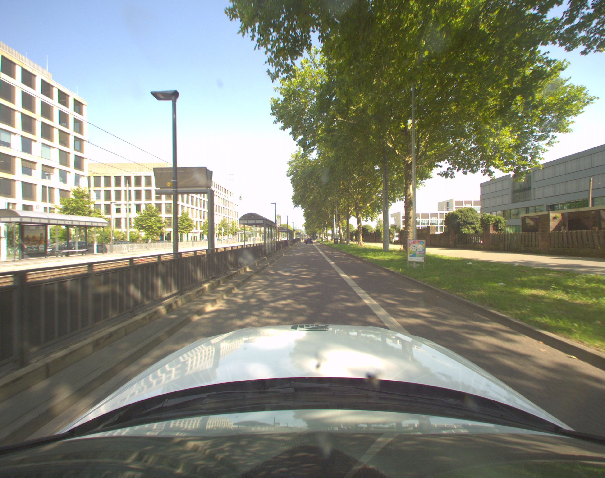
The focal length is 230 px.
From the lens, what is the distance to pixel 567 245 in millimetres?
13258

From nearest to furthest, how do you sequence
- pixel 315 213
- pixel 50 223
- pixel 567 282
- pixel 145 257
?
pixel 567 282
pixel 50 223
pixel 145 257
pixel 315 213

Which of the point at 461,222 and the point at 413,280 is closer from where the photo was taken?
the point at 413,280

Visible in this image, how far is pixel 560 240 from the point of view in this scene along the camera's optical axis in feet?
44.6

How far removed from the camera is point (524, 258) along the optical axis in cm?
1251

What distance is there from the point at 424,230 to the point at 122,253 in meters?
33.9

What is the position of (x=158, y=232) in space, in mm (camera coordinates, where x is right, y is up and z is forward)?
(-26564, 1110, 42928)

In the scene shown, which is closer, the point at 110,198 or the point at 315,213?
the point at 315,213

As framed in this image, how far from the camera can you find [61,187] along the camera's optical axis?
44.4 metres

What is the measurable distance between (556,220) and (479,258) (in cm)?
617

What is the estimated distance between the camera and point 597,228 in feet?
41.8

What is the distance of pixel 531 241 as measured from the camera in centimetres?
1536

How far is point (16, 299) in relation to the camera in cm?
471

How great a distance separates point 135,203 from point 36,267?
60544 mm

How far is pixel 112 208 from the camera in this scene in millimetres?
62596

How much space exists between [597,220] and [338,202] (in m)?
29.1

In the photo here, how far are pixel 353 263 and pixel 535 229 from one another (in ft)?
48.2

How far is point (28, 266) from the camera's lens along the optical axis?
11458mm

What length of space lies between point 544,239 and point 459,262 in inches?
331

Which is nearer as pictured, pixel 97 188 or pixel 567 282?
pixel 567 282

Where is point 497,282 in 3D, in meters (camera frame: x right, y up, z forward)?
(5.61, -1.23, 6.54)

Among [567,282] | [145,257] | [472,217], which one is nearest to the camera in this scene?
[567,282]

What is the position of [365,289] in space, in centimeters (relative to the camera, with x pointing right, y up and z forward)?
(182, -142, 657)
